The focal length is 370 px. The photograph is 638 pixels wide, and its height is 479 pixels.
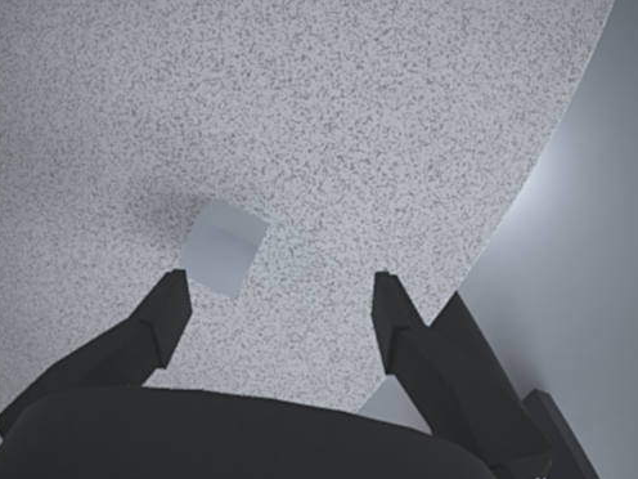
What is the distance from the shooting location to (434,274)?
0.177 meters

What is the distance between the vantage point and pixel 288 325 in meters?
0.189

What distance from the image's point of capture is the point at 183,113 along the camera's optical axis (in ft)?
0.494

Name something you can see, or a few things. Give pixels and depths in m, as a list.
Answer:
- block (223, 247): 0.144 m

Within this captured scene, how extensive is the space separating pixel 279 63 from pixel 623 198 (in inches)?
56.43

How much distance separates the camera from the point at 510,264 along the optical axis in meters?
1.125

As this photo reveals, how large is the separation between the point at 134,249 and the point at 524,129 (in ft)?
0.660

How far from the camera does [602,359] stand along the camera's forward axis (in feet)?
4.265

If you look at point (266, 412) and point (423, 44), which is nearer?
point (266, 412)

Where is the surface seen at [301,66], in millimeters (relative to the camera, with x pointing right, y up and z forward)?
(-7, 72, 143)

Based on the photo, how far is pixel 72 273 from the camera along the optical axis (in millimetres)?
183

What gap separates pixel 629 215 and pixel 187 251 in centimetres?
152.3

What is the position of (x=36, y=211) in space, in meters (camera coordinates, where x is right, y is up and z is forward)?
(-0.162, 0.014, 0.169)

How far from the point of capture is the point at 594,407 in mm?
1426

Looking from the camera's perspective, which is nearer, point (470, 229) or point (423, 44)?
point (423, 44)

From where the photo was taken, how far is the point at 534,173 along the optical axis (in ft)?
3.313

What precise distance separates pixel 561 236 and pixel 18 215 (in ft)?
4.473
